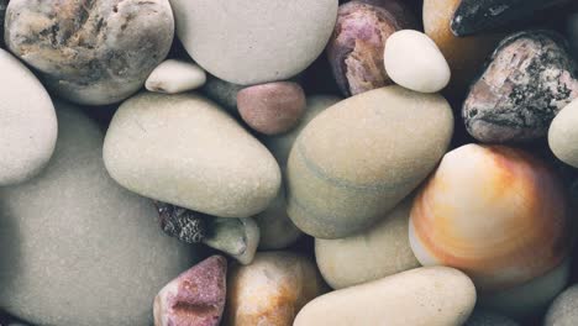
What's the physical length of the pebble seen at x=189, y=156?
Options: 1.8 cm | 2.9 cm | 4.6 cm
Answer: 4.6 cm
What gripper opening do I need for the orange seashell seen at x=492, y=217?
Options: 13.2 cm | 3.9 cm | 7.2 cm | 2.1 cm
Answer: 3.9 cm
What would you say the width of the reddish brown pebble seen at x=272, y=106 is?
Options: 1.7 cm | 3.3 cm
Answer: 1.7 cm
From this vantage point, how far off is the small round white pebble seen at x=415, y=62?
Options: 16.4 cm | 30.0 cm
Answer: 30.0 cm
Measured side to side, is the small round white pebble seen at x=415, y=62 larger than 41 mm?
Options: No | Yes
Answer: No
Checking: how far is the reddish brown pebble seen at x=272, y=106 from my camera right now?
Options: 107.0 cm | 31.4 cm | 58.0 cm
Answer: 31.4 cm
